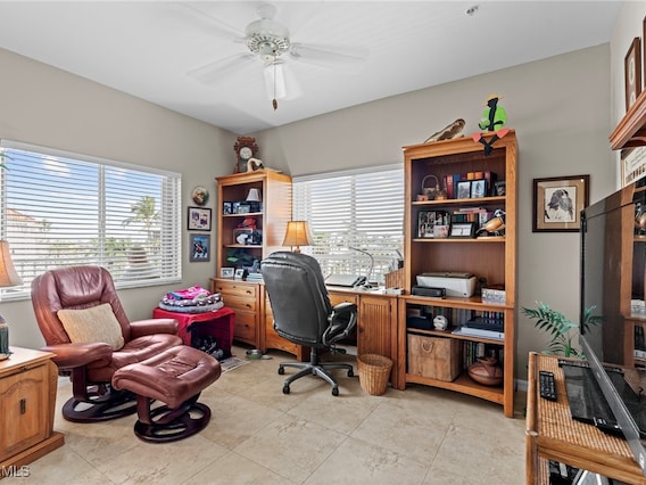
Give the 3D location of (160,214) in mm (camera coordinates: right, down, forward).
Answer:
(-1790, -308, 3717)

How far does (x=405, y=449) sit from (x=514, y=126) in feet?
8.51

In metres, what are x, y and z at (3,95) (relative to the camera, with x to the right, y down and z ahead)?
(-2.45, -1.13, 2.56)

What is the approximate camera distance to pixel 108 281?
9.38 feet

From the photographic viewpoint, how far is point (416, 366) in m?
2.83

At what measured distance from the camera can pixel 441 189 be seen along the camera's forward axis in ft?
10.2

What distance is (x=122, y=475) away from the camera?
69.1 inches

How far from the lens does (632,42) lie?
6.35 feet

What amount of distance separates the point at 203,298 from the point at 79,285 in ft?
3.65

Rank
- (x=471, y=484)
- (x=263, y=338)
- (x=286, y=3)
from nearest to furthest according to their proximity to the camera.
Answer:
(x=471, y=484) → (x=286, y=3) → (x=263, y=338)

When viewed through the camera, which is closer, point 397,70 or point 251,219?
point 397,70

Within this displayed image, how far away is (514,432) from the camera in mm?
2244

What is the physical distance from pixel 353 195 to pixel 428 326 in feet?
5.26

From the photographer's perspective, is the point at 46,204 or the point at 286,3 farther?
the point at 46,204

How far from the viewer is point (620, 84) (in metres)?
2.30

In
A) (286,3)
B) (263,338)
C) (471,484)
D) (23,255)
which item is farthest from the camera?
(263,338)

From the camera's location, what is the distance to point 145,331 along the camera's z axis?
2.77 meters

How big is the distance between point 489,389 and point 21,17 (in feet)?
13.6

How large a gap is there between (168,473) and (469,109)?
11.3ft

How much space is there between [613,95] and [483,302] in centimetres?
174

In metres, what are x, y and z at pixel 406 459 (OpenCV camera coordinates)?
(0.47, 1.22, 1.94)

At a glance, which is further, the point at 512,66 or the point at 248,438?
the point at 512,66

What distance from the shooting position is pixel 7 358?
1.87m
